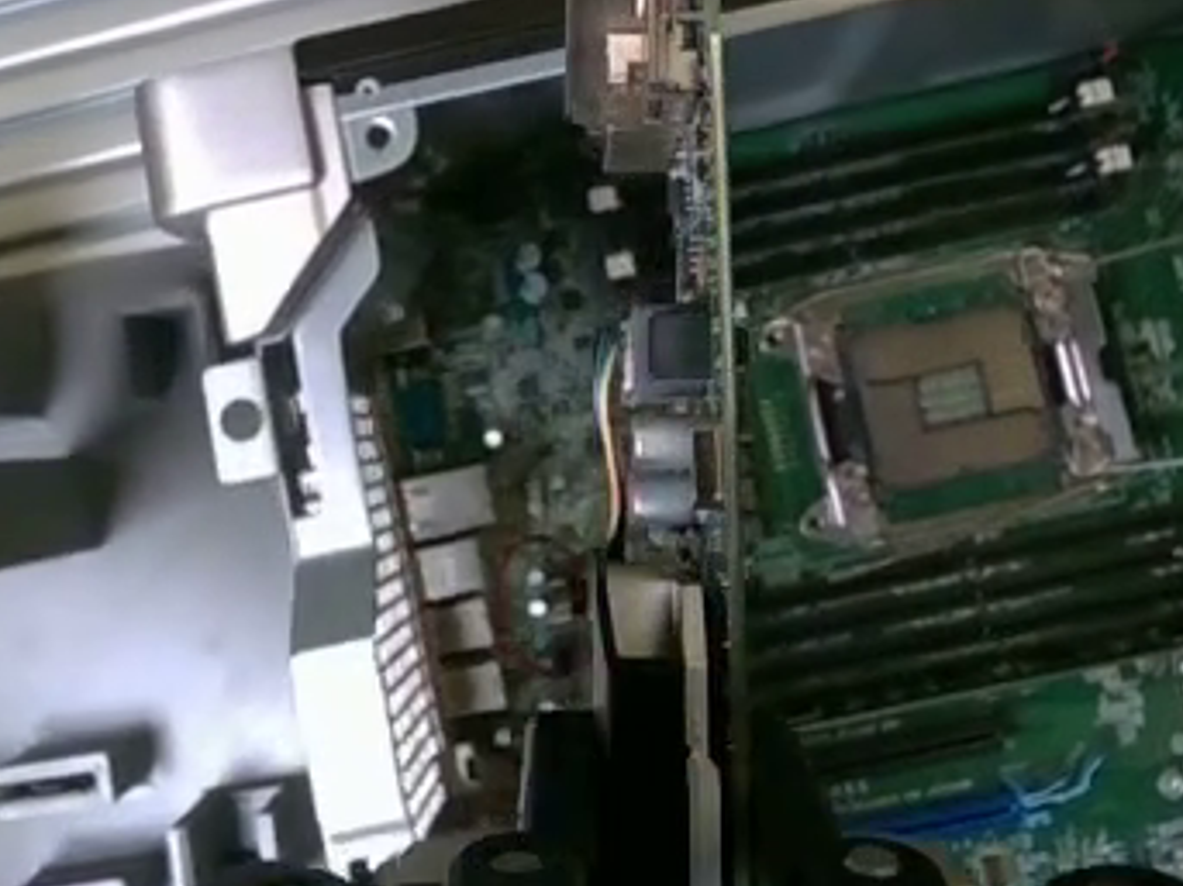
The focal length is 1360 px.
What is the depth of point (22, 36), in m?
0.453
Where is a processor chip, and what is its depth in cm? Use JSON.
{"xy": [953, 398], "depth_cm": 40.0}
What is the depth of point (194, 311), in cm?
42.9
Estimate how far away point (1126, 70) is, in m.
0.410
